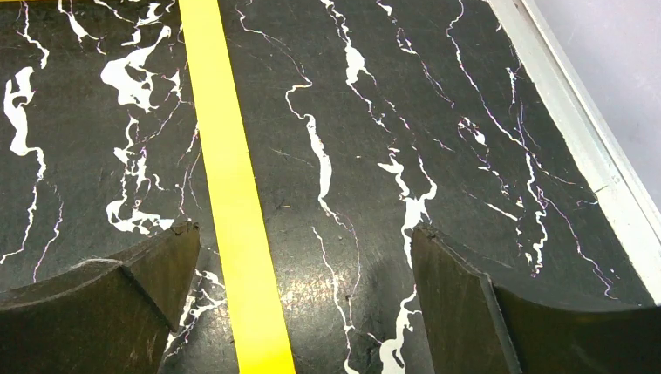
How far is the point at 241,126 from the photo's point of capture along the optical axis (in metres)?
0.180

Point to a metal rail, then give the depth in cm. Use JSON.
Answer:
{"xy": [579, 139], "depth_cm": 23.5}

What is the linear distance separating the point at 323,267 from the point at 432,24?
17.6 centimetres

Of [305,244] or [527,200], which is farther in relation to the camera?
[527,200]

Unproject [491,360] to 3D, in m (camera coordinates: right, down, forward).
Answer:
(0.034, 0.037, 0.081)

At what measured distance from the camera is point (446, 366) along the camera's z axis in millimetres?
110

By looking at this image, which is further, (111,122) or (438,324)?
(111,122)

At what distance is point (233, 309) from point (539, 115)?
20.8 centimetres

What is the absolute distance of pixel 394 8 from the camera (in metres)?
0.249

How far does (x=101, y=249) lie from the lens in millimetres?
165

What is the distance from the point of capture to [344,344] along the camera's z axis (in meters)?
0.165

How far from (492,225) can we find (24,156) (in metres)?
0.234

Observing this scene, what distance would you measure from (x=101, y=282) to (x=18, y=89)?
0.545 feet

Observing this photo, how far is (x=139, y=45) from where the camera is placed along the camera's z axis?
0.208 metres

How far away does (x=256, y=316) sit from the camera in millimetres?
157

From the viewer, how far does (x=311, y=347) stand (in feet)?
0.532

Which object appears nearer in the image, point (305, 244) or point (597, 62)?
point (305, 244)

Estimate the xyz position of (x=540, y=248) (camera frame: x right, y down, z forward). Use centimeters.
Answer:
(10.9, 3.2, 19.8)
